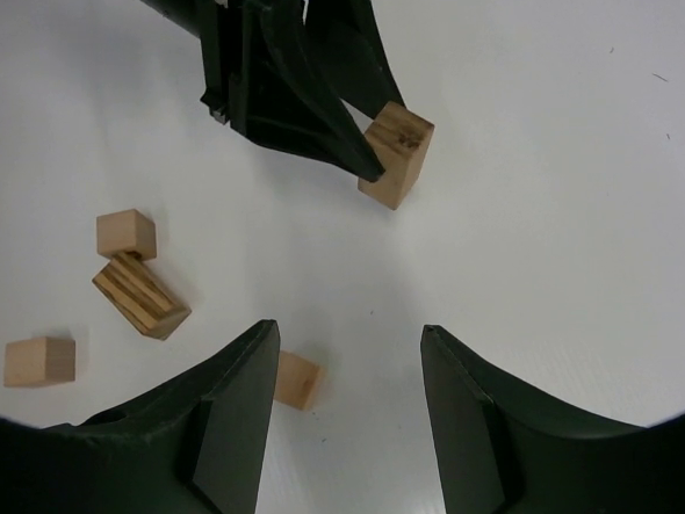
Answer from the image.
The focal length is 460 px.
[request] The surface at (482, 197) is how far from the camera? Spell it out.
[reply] thirty-four centimetres
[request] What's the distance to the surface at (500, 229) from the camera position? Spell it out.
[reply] thirty-three centimetres
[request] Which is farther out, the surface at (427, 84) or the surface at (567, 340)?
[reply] the surface at (427, 84)
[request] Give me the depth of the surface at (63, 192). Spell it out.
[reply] thirty-eight centimetres
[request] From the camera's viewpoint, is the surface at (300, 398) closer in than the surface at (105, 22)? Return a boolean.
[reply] true
